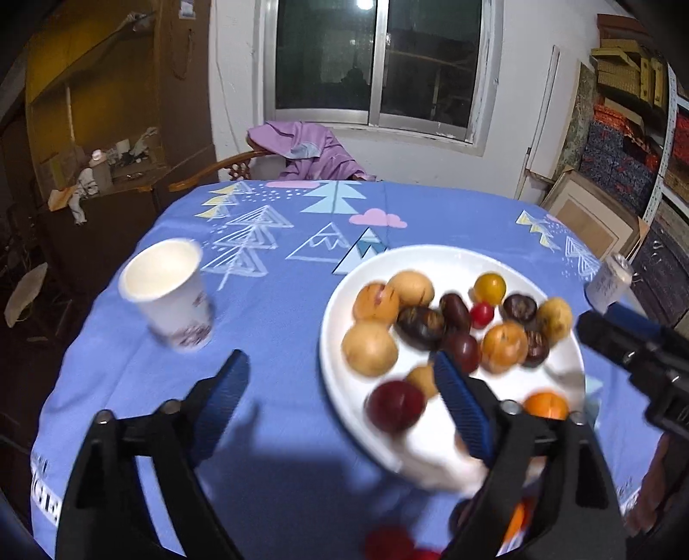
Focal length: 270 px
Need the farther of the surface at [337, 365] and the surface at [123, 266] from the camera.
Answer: surface at [123, 266]
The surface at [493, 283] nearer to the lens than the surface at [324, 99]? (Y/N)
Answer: Y.
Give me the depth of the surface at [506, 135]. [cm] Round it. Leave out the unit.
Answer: 102
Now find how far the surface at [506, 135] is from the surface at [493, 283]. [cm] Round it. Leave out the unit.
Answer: 130
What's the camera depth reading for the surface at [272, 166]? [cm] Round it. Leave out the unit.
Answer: 114
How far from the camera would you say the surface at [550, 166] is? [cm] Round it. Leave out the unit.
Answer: 104
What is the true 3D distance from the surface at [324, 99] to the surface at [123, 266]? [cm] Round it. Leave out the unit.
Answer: 125
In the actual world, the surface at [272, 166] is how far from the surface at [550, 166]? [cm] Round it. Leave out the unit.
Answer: 153
